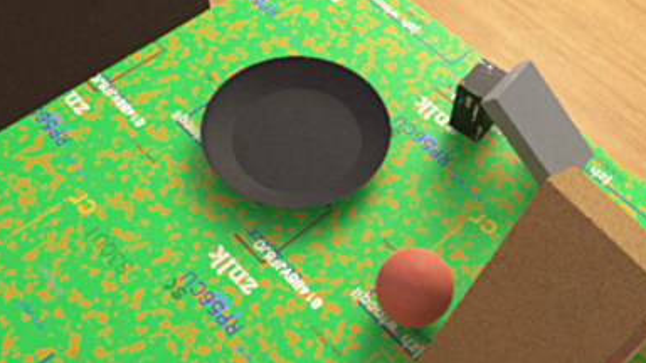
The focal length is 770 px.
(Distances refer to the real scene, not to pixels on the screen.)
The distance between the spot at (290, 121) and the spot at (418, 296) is 9.9 inches.
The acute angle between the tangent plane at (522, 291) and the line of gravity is 22 deg.
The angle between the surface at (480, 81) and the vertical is 90 deg.
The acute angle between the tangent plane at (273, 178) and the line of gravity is 89 deg.
